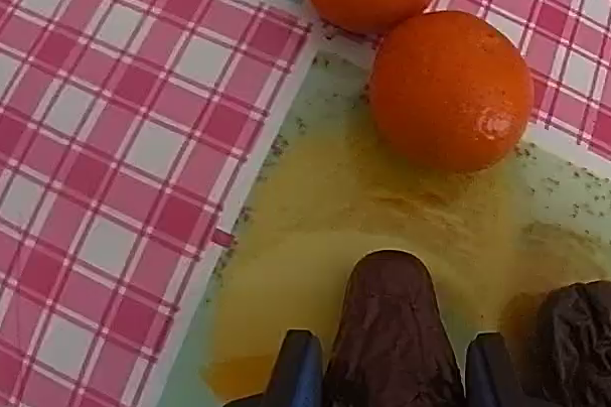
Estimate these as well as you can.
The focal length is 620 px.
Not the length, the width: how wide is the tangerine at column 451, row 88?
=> approx. 3.8 centimetres
